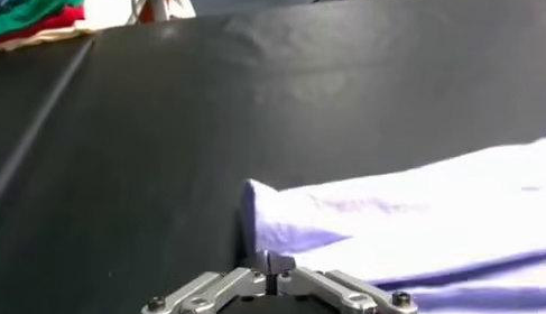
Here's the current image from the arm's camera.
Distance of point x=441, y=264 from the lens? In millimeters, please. 249 millimetres
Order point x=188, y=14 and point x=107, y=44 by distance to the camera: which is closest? point x=107, y=44
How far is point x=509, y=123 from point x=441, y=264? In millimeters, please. 184 millimetres
